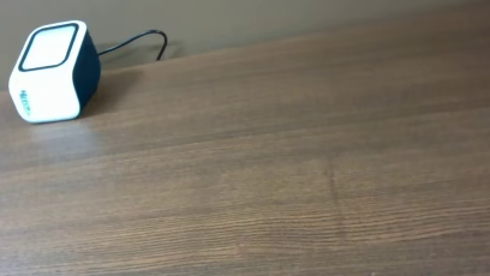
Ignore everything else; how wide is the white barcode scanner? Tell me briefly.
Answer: 11.4 cm
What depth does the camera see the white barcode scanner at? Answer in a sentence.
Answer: The camera is 46.8 cm from the white barcode scanner.
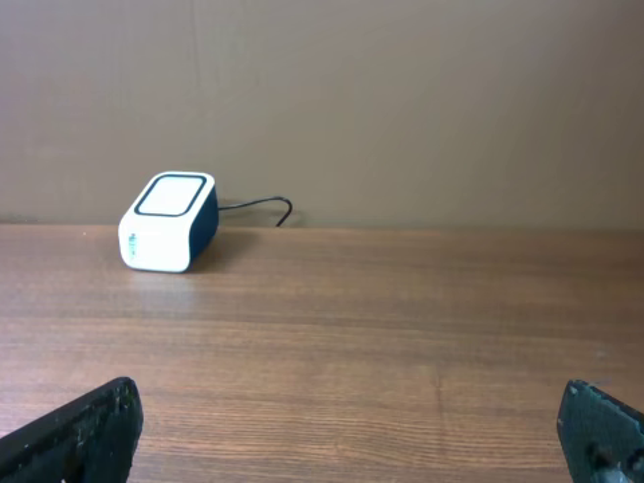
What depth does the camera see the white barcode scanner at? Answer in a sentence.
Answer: The camera is 49.9 cm from the white barcode scanner.
